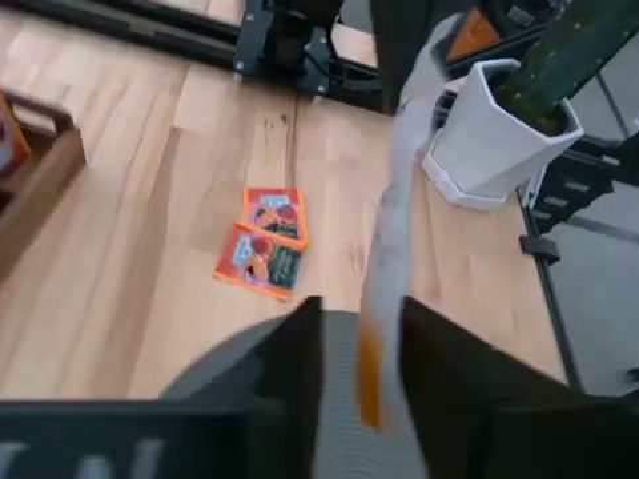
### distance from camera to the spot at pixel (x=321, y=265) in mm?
452 millimetres.

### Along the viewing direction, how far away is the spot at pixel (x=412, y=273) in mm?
484 millimetres.

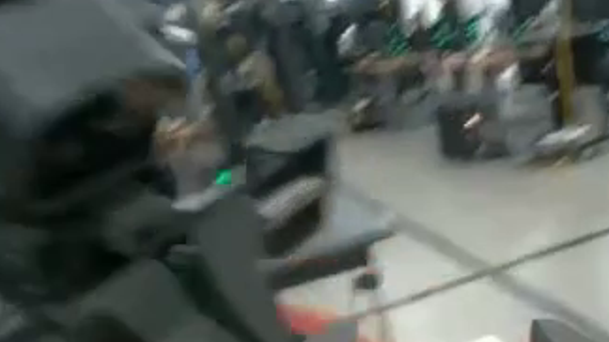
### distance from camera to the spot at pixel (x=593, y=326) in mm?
2232 millimetres.

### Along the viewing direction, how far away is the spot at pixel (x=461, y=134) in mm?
4877 millimetres.

